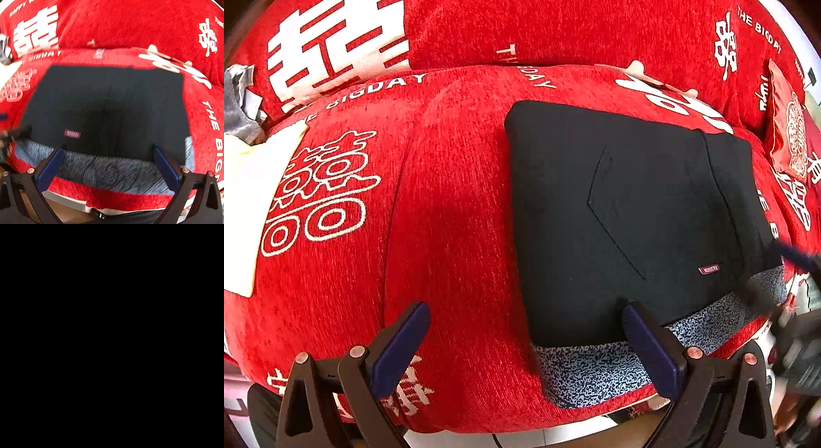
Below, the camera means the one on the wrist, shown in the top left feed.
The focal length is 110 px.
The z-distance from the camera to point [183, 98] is 23 cm.
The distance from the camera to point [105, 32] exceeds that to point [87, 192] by 21 cm.
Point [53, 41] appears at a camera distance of 39 cm.
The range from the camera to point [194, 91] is 26 cm.
